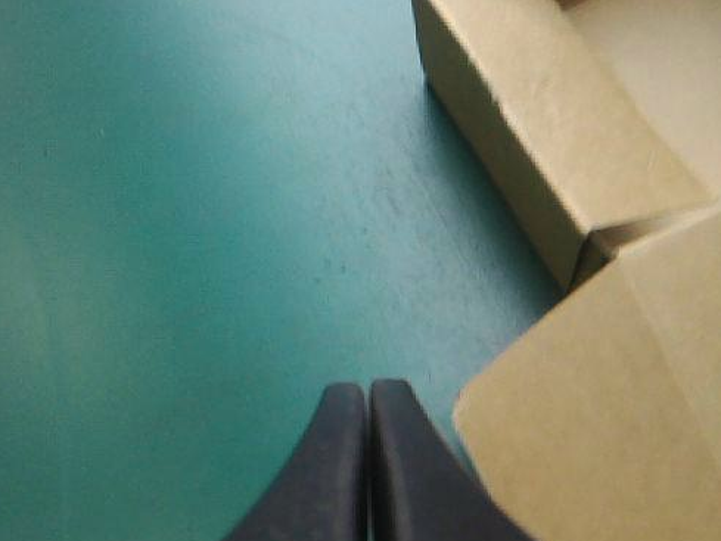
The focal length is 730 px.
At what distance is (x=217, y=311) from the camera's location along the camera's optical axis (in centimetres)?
41.9

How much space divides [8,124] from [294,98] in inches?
7.56

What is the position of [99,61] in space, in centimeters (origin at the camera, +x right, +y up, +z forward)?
(-17.7, 14.2, 49.1)

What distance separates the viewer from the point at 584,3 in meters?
0.46

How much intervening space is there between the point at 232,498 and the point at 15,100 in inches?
11.96

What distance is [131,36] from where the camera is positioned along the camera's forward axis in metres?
0.50

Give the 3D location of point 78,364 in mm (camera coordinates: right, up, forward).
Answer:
(-160, -54, 419)

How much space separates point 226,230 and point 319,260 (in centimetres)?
6.1

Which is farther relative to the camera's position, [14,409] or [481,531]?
[14,409]

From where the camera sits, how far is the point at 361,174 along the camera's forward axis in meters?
0.44

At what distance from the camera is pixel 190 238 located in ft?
1.44

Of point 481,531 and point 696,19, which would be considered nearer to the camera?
point 481,531

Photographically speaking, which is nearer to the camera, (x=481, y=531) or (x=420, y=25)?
(x=481, y=531)

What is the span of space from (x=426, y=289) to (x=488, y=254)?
4.0 cm

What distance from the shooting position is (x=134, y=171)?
45.8 cm

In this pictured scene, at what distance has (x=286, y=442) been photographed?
389 millimetres

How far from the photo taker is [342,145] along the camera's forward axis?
44.7 centimetres

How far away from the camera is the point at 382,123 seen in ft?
1.47

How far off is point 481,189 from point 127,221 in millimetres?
215

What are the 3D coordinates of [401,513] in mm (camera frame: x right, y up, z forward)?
(4, -26, 80)

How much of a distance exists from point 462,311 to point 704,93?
0.638 ft
